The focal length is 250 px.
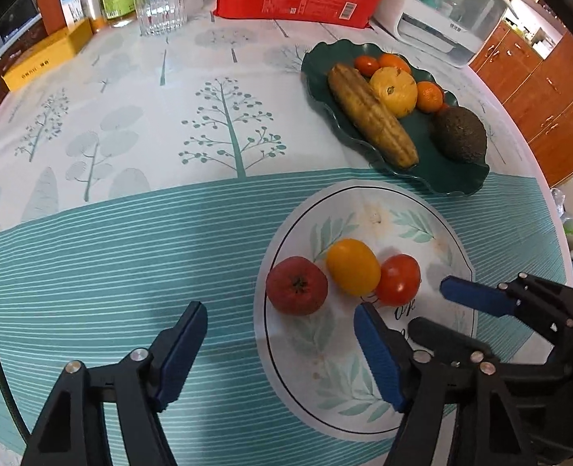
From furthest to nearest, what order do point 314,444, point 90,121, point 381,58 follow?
point 381,58, point 90,121, point 314,444

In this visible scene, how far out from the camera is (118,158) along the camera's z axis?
0.162 m

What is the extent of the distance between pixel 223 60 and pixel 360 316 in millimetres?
283

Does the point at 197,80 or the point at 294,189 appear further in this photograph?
the point at 197,80

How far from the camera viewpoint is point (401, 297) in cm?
14.0

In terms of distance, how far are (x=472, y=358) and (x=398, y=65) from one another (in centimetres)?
30.7

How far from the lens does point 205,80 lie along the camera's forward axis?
208 millimetres

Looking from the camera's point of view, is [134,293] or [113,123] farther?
[113,123]

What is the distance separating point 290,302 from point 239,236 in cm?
5.7

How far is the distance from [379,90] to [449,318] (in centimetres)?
20.9

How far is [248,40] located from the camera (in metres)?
0.252

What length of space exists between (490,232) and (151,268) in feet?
1.073

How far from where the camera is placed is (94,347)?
11.3cm

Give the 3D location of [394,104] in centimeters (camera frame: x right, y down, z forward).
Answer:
(9.9, -11.8, 19.1)

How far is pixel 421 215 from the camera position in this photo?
0.638 ft

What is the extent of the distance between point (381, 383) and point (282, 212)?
12.4cm

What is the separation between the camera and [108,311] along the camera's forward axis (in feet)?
0.408

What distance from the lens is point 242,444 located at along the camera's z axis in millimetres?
111

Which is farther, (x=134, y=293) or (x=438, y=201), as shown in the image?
(x=438, y=201)

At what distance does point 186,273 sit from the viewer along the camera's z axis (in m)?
0.144

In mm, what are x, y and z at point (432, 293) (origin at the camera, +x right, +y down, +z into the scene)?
(118, 47, 171)

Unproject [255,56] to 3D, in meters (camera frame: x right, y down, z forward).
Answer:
(-0.034, -0.209, 0.237)

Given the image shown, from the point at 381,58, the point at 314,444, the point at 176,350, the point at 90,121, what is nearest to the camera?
the point at 176,350
